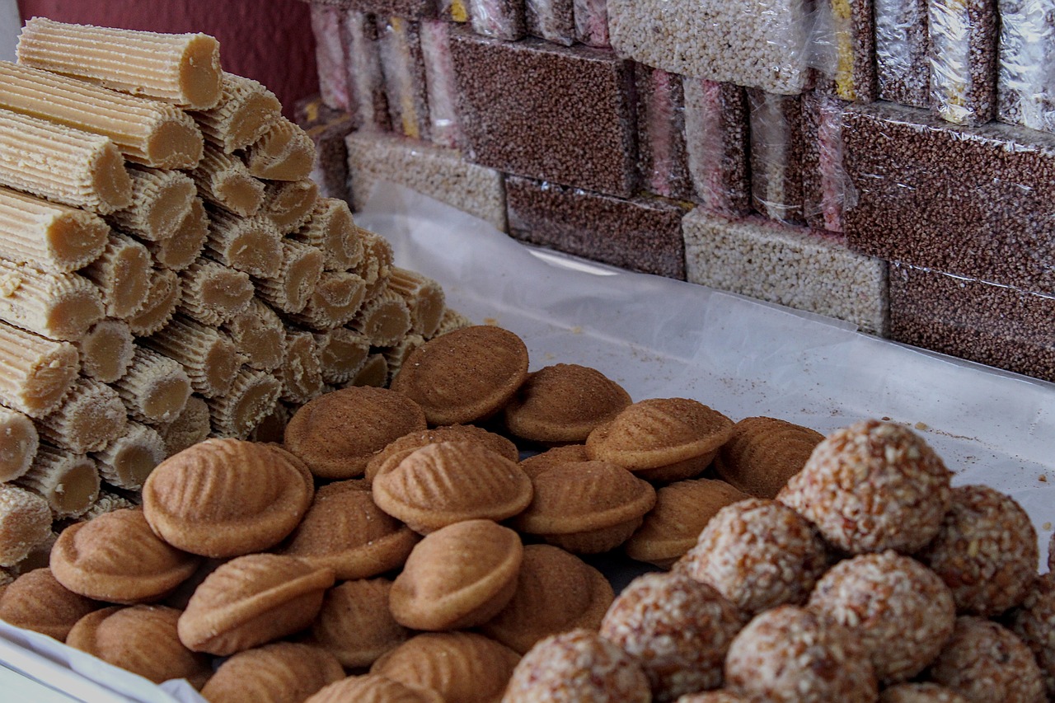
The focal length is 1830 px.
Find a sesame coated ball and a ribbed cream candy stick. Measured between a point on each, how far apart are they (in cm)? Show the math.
Sesame coated ball: pixel (871, 488), depth ~ 53.6 cm
Ribbed cream candy stick: pixel (128, 59), depth ~ 70.7 cm
Difference across the image ~ 29.8 cm
Depth difference = 70.7 - 53.6 = 17.1 cm
Straight-line distance = sqrt(difference across the image**2 + depth difference**2) = sqrt(29.8**2 + 17.1**2) = 34.4 cm
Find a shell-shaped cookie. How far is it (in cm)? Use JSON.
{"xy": [227, 496], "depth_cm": 63.3}
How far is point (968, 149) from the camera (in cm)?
76.4
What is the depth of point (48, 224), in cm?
65.8
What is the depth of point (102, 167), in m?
0.67
